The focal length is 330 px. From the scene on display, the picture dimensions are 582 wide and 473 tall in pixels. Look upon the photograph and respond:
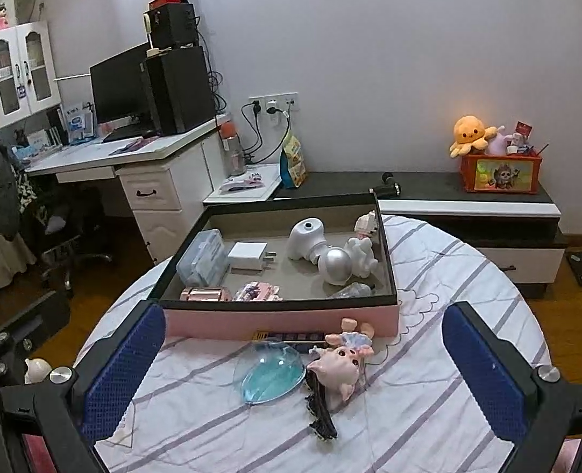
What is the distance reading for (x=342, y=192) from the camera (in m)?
1.35

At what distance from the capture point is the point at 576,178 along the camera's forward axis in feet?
3.72

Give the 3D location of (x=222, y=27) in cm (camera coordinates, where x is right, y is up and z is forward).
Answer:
(-33.4, 97.7, 131.7)

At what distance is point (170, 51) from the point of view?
115.7cm

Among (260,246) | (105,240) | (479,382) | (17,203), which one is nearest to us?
(479,382)

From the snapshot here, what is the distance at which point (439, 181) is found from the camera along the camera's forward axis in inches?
51.17

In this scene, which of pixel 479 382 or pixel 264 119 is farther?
pixel 264 119

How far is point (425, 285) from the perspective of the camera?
0.39m

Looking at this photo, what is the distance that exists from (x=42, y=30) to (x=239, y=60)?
1.73m

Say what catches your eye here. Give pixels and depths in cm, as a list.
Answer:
- round table (254, 460): 23.6 cm
- blue shell (269, 373): 31.7 cm
- pig-faced doll (338, 372): 26.9 cm
- flat strip (289, 336): 33.9 cm

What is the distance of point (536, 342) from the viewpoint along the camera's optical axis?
0.27 meters

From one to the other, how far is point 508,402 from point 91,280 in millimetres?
2138

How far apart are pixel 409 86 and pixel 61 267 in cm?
232.1

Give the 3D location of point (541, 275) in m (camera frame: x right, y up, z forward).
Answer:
(1.020, -0.183, 1.068)

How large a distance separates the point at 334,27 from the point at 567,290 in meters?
1.55

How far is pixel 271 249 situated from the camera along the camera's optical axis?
19.91 inches

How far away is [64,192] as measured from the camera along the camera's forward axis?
5.221 feet

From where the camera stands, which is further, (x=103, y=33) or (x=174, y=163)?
(x=103, y=33)
